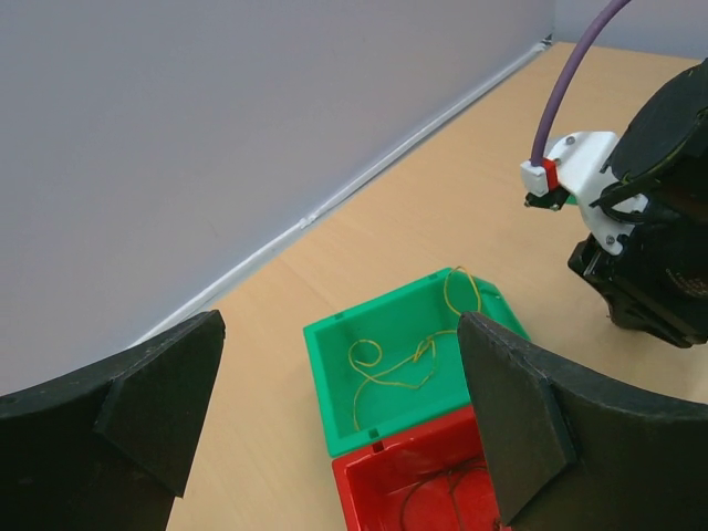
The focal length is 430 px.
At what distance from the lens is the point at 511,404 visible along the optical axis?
0.102 m

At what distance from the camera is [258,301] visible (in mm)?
535

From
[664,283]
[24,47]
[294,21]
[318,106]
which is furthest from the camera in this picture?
[318,106]

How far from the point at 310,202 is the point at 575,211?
0.342m

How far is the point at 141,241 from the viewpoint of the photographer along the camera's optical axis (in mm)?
500

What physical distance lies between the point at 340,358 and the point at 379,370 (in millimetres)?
43

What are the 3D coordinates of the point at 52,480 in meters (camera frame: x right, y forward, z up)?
(-0.048, 0.067, -0.033)

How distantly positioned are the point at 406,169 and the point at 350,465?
43.5 cm

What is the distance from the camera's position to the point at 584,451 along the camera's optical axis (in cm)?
7.0

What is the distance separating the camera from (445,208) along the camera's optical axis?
0.544 metres

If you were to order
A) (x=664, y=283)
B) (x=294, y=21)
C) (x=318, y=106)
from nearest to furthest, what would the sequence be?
(x=664, y=283)
(x=294, y=21)
(x=318, y=106)

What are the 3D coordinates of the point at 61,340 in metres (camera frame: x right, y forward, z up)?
(-0.343, 0.496, -0.079)

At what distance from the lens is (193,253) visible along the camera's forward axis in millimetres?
548

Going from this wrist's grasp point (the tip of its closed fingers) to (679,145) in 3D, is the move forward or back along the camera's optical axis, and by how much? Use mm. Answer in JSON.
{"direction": "forward", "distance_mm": 34}

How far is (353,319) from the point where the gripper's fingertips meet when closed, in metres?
0.230

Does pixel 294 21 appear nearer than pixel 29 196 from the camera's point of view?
No

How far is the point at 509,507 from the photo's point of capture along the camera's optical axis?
0.104 m

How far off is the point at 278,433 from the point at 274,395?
4.0 cm

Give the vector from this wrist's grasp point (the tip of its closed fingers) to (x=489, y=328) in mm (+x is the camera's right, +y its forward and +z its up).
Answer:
(43, -27, 0)

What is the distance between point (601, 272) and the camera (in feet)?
0.908

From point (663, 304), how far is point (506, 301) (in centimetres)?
13.4

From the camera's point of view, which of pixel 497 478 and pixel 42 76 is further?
pixel 42 76

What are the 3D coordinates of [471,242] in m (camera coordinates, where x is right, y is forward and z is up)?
(0.131, 0.494, 0.033)

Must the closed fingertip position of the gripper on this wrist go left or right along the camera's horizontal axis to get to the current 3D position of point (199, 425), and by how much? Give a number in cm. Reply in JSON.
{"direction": "left", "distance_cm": 4.2}

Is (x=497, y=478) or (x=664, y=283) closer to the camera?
(x=497, y=478)

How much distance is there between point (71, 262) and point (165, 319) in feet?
0.453

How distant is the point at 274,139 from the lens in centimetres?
54.1
